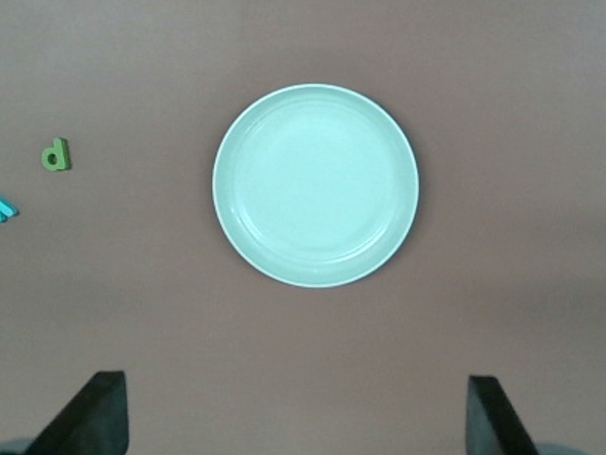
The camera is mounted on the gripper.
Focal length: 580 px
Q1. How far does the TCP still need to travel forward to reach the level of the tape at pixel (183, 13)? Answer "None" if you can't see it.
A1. None

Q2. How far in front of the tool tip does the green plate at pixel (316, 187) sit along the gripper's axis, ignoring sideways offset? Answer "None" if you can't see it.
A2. 16 inches

